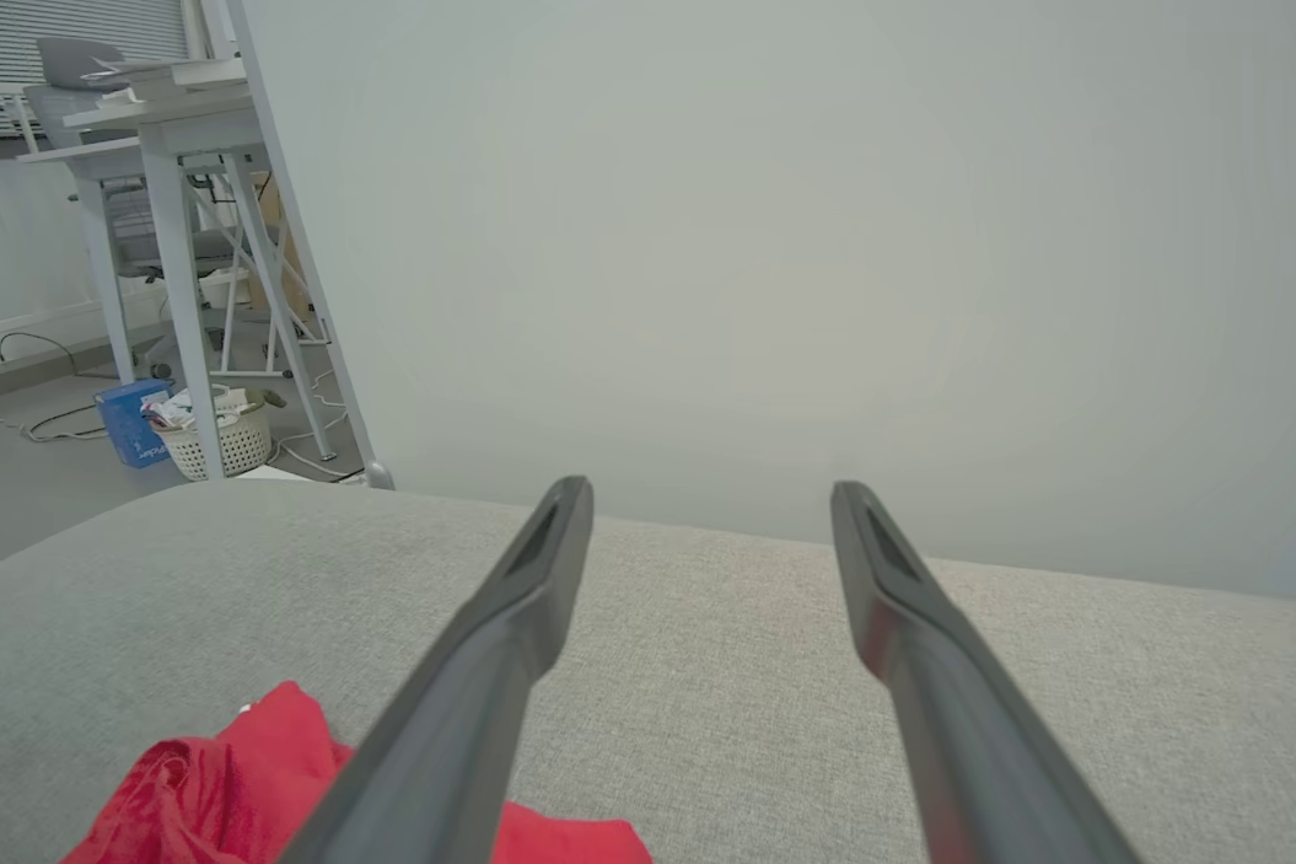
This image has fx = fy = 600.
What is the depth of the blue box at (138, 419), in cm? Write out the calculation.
Physical size ≈ 22.0 cm
Edges: (129, 385), (151, 463)
Size in pixels = √((151 − 129)² + (463 − 385)²) = 81 px
Depth = focal length × physical size ÷ size in pixels = 600 × 22.0 ÷ 81 = 163.0 cm
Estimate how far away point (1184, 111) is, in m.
0.413
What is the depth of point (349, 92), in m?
0.653
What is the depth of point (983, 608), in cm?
37.2
